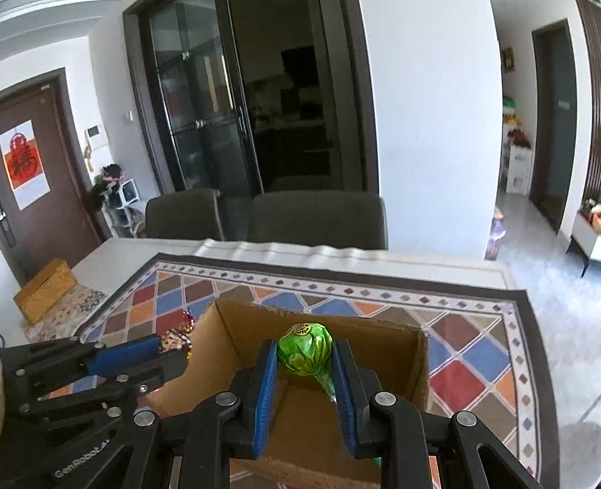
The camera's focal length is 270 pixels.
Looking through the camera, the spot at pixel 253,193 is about 66 inches away.
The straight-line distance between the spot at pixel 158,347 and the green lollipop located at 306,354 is 4 inches.
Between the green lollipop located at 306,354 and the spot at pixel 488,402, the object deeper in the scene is the spot at pixel 488,402.
